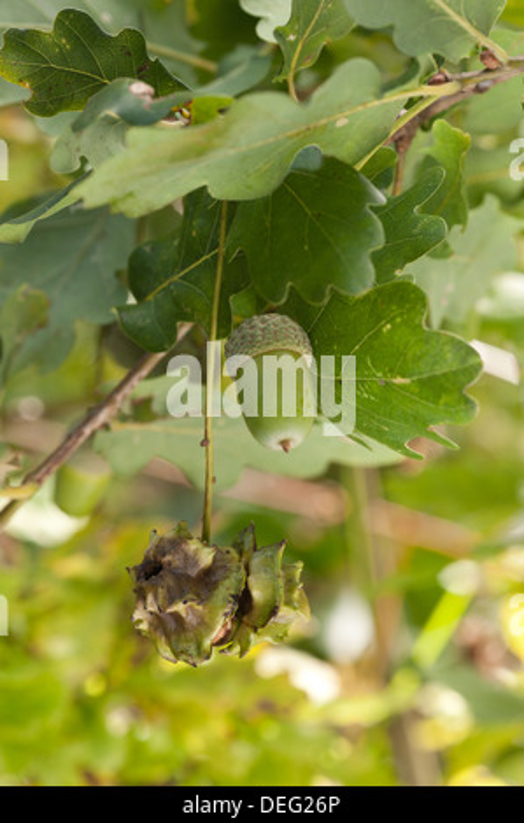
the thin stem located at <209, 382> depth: 300 millimetres.
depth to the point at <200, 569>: 272 millimetres.
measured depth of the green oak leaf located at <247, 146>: 263 millimetres.
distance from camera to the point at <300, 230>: 284 millimetres.
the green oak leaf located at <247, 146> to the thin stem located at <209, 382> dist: 60 millimetres.
